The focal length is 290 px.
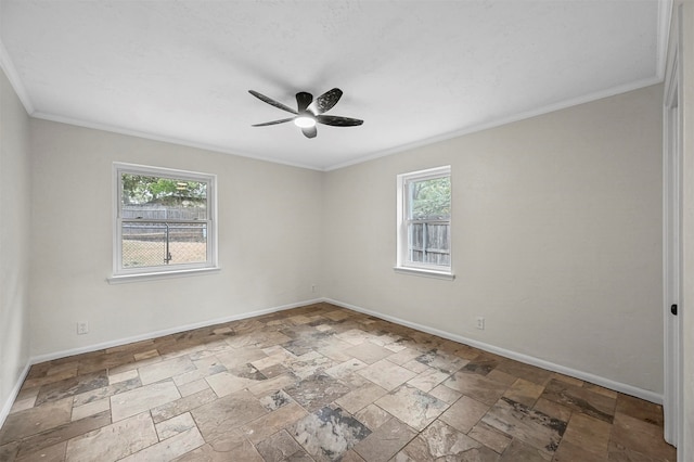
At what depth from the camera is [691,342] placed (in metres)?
1.10

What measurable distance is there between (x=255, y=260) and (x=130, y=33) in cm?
321

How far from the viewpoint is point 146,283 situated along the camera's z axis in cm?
355

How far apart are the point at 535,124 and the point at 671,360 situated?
2.11 m

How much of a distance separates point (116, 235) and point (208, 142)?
1554 mm

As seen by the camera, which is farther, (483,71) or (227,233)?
(227,233)

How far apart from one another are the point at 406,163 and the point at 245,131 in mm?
2100

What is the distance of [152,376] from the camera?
266 centimetres

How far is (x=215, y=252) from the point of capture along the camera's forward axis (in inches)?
163

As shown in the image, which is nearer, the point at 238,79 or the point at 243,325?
the point at 238,79

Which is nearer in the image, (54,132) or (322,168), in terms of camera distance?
(54,132)

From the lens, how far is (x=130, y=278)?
3.41 m

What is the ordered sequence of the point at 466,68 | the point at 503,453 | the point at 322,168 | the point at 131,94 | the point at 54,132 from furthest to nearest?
the point at 322,168 > the point at 54,132 > the point at 131,94 > the point at 466,68 > the point at 503,453

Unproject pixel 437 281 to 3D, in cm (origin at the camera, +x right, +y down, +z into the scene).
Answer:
(113, 63, 368)

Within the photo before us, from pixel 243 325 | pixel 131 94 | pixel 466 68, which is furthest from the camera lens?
pixel 243 325

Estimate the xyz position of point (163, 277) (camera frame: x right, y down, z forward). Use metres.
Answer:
(-2.28, 0.57, 3.65)

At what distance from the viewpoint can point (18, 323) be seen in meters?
2.50

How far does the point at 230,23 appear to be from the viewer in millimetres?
1667

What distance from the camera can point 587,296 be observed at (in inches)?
101

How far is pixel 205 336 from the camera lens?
3625mm

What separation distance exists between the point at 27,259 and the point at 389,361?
11.9 feet

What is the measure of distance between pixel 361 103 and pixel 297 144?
4.84ft

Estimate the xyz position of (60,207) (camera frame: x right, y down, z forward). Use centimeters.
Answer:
(-294, -24, 302)
